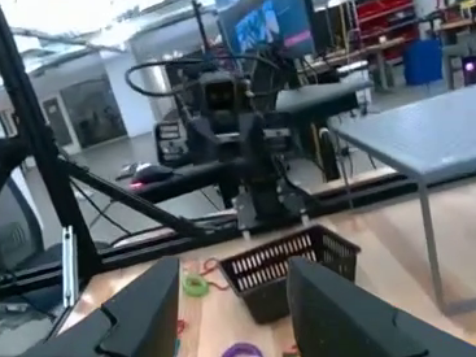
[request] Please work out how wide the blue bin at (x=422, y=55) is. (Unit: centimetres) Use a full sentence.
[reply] The true width of the blue bin at (x=422, y=55) is 33.6 cm.
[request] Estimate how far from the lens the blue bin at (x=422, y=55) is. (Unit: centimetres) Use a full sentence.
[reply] Seen from the camera, the blue bin at (x=422, y=55) lies at a depth of 377.1 cm.
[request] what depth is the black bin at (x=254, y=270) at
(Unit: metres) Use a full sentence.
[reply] Seen from the camera, the black bin at (x=254, y=270) lies at a depth of 0.581 m.
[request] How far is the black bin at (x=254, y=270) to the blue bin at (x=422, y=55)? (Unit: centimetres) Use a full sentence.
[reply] The actual distance between the black bin at (x=254, y=270) and the blue bin at (x=422, y=55) is close to 400.5 cm.
